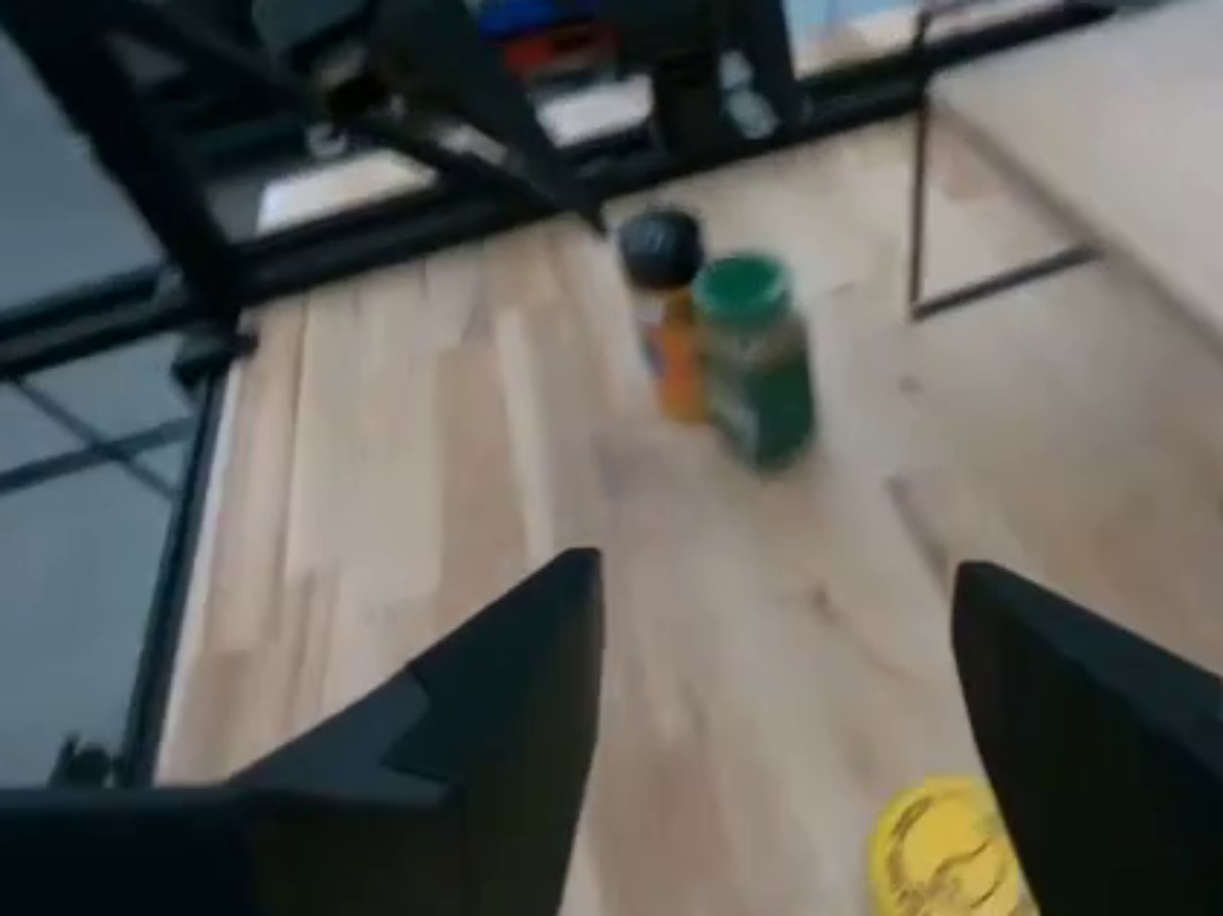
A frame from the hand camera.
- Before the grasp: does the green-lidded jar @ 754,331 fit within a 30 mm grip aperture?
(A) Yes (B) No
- B
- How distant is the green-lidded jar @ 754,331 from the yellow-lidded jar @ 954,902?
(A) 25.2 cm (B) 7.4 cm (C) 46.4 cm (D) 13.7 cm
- A
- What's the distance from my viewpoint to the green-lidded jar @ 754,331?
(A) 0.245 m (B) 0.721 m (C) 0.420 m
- C
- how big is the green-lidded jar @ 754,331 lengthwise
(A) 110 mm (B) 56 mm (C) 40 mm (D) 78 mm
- A
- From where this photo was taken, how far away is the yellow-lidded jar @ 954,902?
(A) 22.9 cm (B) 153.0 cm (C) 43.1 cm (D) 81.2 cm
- A
